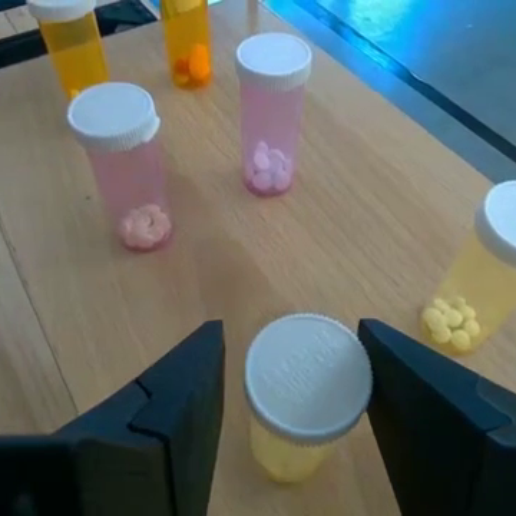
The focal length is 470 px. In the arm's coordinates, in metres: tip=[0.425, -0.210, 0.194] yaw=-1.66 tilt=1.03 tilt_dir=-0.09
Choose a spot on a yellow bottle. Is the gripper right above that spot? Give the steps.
Yellow bottle: pixel (306, 394)
Going straight down, the gripper lands at: (299, 337)
Gap right in the image ≈ -0.001 m
Gap up in the image ≈ -0.019 m
Image right, in the arm's axes = (cos(yaw), sin(yaw)) = (cos(-1.66), sin(-1.66)) = (-0.089, -0.996)
Image up, in the arm's axes = (-sin(yaw), cos(yaw)) = (0.996, -0.089)
Move = gap right · image right + gap up · image up = -0.001 · (-0.089, -0.996) + (-0.019) · (0.996, -0.089) = (-0.019, 0.003) m
Goal = tip + move = (0.425, -0.210) + (-0.019, 0.003) = (0.406, -0.207) m
Length of the move = √((-0.019)² + 0.003²) = 0.019 m
Lined up (within 0.02 m)? 0.019 < 0.02, so yes
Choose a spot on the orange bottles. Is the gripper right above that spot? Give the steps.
Orange bottles: pixel (79, 46)
Going straight down, the gripper lands at: (299, 337)
Gap right in the image ≈ -0.087 m
Gap up in the image ≈ 0.141 m
Image right, in the arm's axes = (cos(yaw), sin(yaw)) = (cos(-1.66), sin(-1.66)) = (-0.089, -0.996)
Image up, in the arm's axes = (-sin(yaw), cos(yaw)) = (0.996, -0.089)
Move = gap right · image right + gap up · image up = -0.087 · (-0.089, -0.996) + 0.141 · (0.996, -0.089) = (0.148, 0.074) m
Goal = tip + move = (0.425, -0.210) + (0.148, 0.074) = (0.573, -0.136) m
Length of the move = √(0.148² + 0.074²) = 0.165 m
Lined up (within 0.02 m)? 0.165 ≥ 0.02, so no
